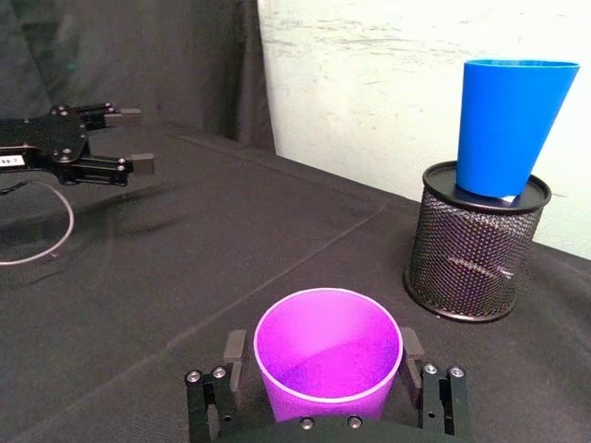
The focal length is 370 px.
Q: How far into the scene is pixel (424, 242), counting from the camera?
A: 27.5 cm.
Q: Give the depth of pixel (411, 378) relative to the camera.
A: 13.9 cm.
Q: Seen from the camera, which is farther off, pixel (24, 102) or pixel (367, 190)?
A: Pixel (24, 102).
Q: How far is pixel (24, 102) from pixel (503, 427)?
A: 80.1 cm.
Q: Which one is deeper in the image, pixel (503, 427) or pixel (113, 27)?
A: Pixel (113, 27).
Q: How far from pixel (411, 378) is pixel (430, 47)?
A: 64.7 cm.
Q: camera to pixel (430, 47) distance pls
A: 63.5 cm.
